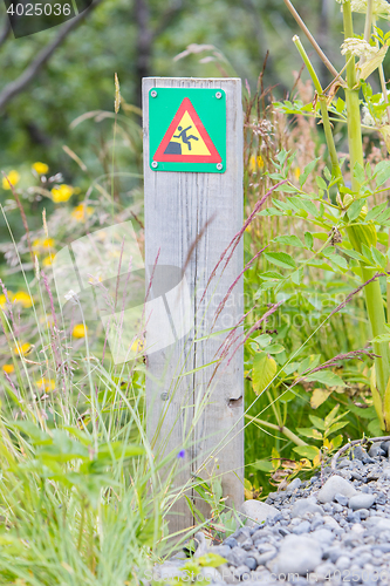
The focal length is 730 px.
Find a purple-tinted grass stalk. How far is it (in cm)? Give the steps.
Location: (282, 367)
Edges: (196, 472), (378, 273)
Size in pixels = √((378 − 196)² + (472 − 273)²) = 270 px
Actual size ≈ 36.6 cm
Distance = focal length × actual size / size in pixels = 730 × 36.6 / 270 = 99.0 cm
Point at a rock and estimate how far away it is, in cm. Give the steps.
Location: (296, 556)
Edges: (269, 566), (320, 546)
Size in pixels = √((320 − 269)² + (566 − 546)²) = 55 px
Actual size ≈ 5.8 cm
Distance = focal length × actual size / size in pixels = 730 × 5.8 / 55 = 77.0 cm
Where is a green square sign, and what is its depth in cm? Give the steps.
Location: (187, 130)
Edges: (178, 88), (196, 171)
Size in pixels = √((196 − 178)² + (171 − 88)²) = 85 px
Actual size ≈ 11.1 cm
Distance = focal length × actual size / size in pixels = 730 × 11.1 / 85 = 95.3 cm
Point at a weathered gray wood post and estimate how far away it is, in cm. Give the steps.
Location: (196, 250)
Edges: (189, 81), (192, 520)
Size in pixels = √((192 − 189)² + (520 − 81)²) = 439 px
Actual size ≈ 58.4 cm
Distance = focal length × actual size / size in pixels = 730 × 58.4 / 439 = 97.1 cm
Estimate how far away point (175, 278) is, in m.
0.978
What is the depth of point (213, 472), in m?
0.973
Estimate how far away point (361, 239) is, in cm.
100.0
